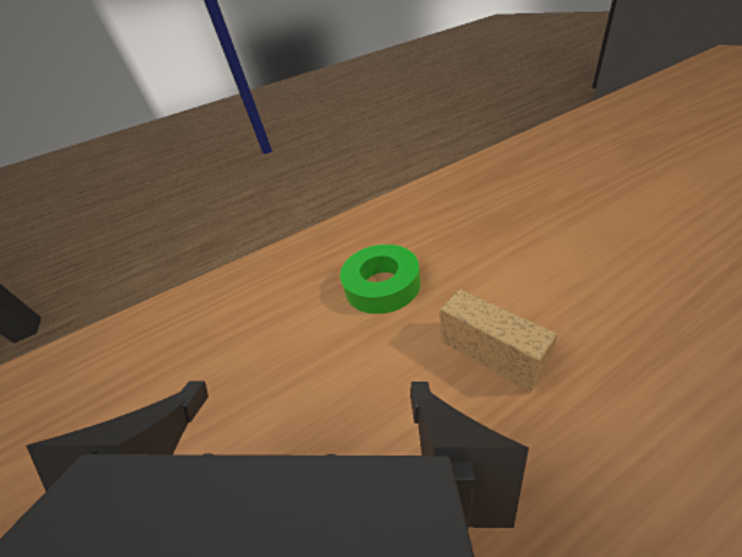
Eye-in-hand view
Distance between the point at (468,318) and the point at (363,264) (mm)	110
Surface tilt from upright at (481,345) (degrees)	0
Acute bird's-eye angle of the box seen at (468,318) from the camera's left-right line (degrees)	44
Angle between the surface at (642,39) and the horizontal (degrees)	90
